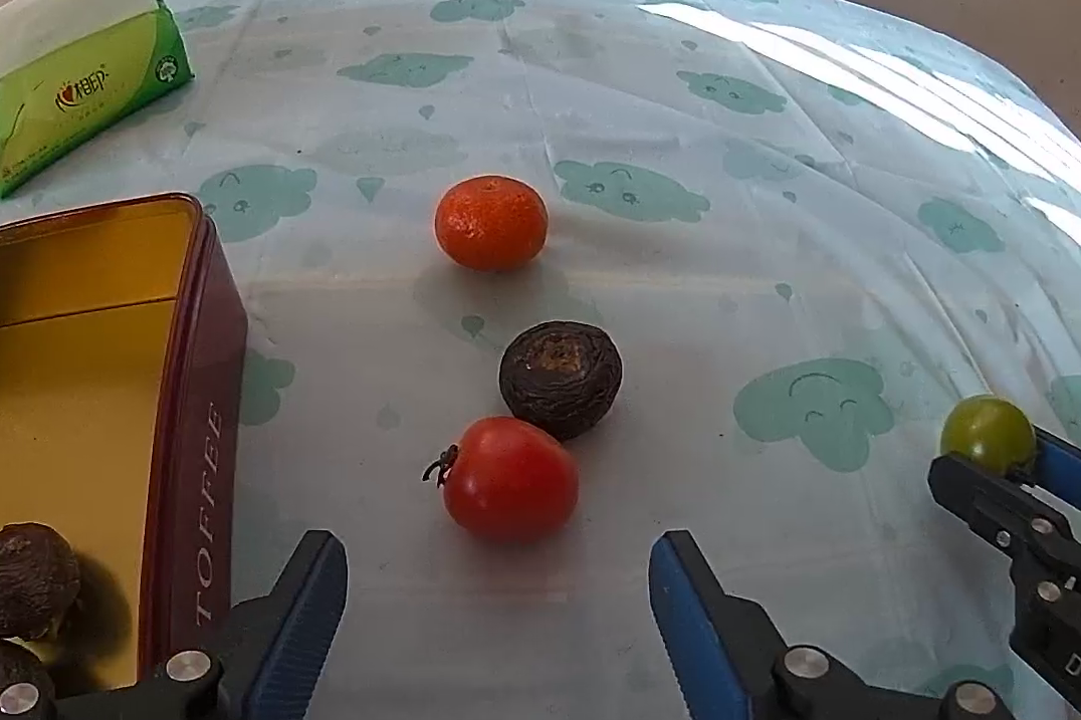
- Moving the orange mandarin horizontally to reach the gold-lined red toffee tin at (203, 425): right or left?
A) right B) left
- B)
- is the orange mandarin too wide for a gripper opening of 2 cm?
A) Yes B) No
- A)
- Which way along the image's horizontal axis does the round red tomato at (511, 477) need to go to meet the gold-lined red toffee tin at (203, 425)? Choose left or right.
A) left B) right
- A)
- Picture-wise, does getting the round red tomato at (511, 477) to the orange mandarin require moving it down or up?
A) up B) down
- A)
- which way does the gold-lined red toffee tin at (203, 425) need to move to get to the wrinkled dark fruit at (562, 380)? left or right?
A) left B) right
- B)
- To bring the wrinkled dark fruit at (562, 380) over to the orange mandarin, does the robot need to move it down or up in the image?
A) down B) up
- B)
